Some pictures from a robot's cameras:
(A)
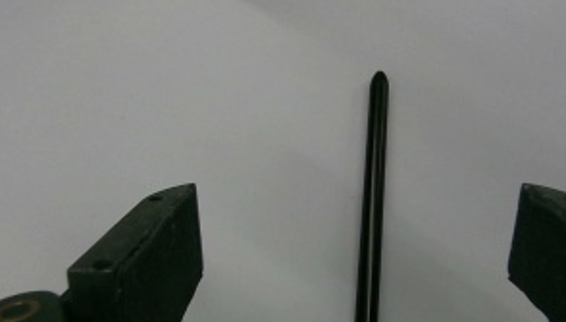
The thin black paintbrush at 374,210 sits 0.14 m from the camera.
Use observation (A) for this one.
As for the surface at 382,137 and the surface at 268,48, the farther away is the surface at 268,48.
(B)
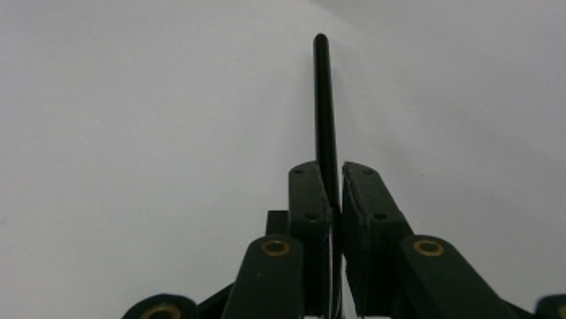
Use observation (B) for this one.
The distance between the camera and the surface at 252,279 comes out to 0.06 m.
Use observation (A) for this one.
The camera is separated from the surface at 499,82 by 0.16 m.
